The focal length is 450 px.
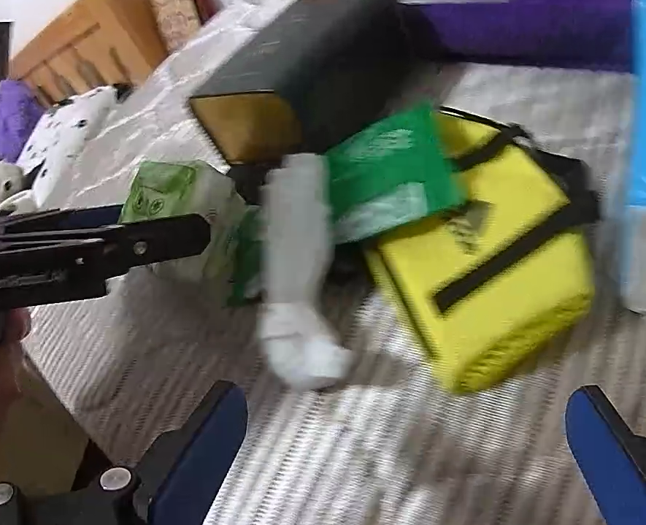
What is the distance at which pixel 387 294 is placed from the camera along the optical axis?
0.594ft

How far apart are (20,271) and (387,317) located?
0.141 metres

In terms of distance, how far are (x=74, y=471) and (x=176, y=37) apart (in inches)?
42.32

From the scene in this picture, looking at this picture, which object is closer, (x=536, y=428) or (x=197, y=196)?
(x=536, y=428)

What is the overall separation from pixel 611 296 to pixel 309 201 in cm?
12.1

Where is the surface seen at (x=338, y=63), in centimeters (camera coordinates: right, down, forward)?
(0.5, -10.0, 21.1)

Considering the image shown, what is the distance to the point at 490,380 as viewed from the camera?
14.0 cm

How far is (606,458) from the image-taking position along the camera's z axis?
7.7 centimetres

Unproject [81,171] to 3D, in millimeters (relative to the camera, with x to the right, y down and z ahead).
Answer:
(-259, -93, 420)

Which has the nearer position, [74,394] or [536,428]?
[536,428]

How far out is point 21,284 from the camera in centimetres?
13.2

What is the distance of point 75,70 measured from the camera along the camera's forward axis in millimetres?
1189

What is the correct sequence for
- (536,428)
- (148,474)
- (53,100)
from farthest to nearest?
1. (53,100)
2. (536,428)
3. (148,474)

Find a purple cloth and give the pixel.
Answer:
[558,4]

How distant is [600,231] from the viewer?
0.154 m

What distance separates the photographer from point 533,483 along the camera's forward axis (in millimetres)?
118

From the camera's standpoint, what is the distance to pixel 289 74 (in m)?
0.197

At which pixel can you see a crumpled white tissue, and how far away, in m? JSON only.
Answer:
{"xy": [298, 274], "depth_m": 0.173}

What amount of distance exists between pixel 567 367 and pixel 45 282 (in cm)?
18.4

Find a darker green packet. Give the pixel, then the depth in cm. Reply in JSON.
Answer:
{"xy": [390, 172], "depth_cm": 17.2}
